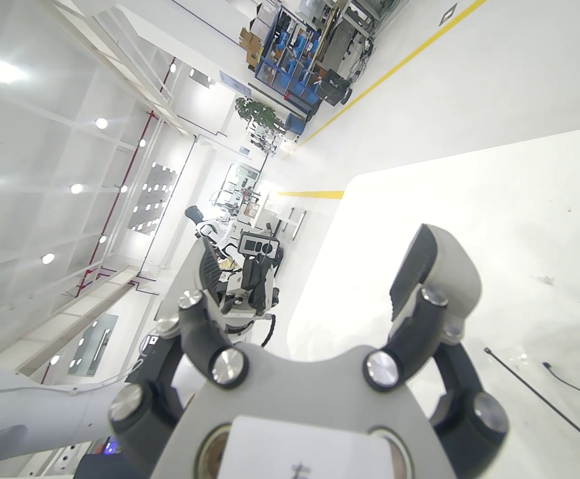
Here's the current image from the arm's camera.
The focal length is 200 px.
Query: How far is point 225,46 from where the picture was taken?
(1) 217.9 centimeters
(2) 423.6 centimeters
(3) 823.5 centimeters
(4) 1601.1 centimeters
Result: 2
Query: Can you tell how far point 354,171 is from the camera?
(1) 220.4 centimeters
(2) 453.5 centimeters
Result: 1
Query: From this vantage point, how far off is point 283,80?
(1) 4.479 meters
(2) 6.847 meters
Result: 1
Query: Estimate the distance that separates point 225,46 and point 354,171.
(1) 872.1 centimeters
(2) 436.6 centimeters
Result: 2
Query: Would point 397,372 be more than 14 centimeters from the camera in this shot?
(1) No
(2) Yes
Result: 1
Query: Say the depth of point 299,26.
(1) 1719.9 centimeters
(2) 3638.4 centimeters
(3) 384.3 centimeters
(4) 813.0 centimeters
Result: 3
